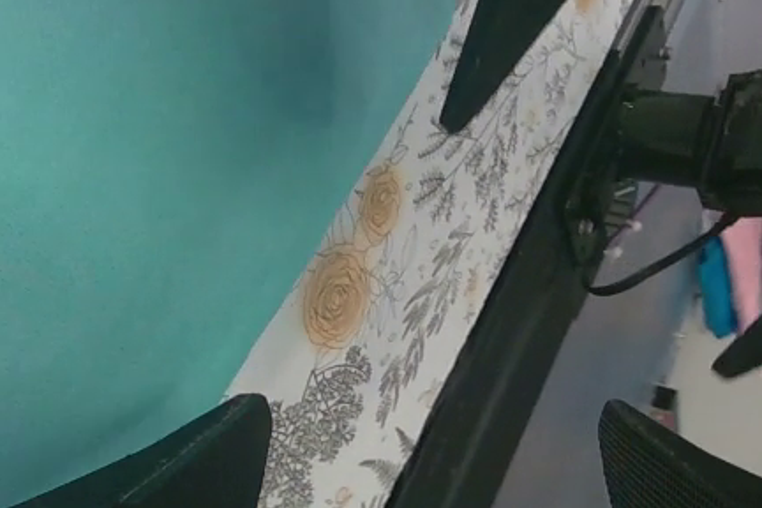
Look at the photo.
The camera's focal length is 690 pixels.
**Question:** hmm, the floral cloth at pixel [351, 364]... left of my hand or right? Tell me briefly.
**Answer:** Easy: left.

**Question:** The teal cloth at pixel [143, 92], relative to the gripper: left side or right side? Tell me briefly.
**Answer:** Easy: left.

**Question:** In the direction the gripper is pointing, how far off is the teal cloth at pixel [143, 92]? Tell me briefly.
**Answer:** I'd say 52mm.

